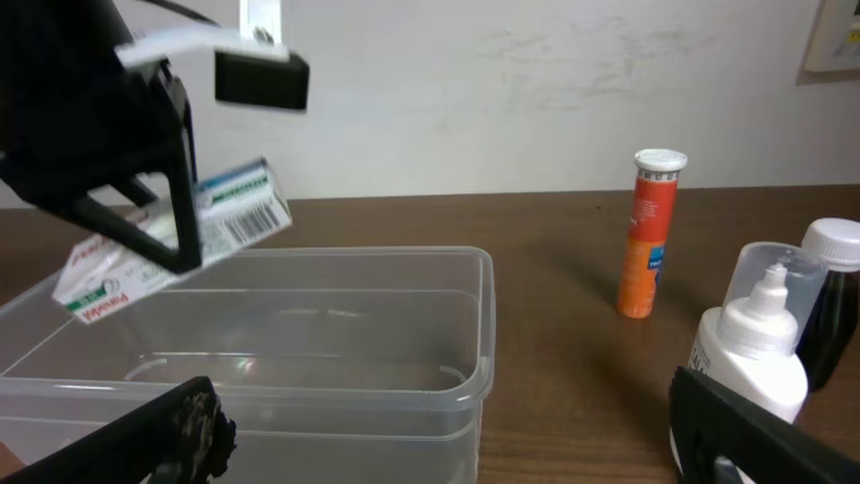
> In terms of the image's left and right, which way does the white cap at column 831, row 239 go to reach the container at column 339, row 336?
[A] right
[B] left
[B]
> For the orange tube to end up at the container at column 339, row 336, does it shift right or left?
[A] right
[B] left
[B]
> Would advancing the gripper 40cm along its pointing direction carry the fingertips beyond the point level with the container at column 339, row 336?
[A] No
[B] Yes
[B]
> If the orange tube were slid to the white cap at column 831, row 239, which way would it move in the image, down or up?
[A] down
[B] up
[A]
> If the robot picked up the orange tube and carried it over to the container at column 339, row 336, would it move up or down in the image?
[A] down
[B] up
[A]
